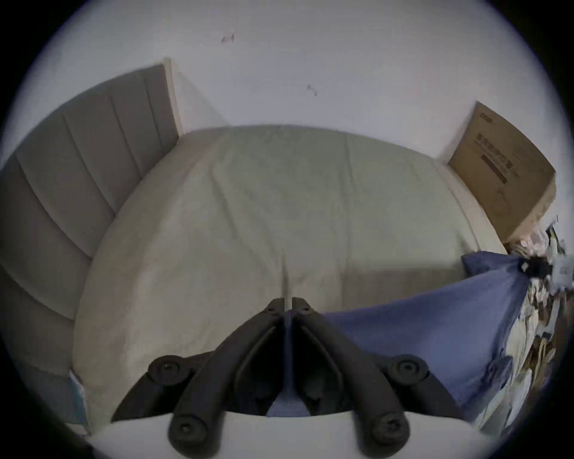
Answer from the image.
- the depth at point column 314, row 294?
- Around 24.4 centimetres.
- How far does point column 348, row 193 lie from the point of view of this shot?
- Around 38.9 centimetres.
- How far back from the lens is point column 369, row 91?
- Around 49.0 centimetres.
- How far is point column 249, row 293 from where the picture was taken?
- Around 23.9 centimetres.
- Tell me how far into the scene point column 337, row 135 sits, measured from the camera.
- Around 62.1 centimetres.
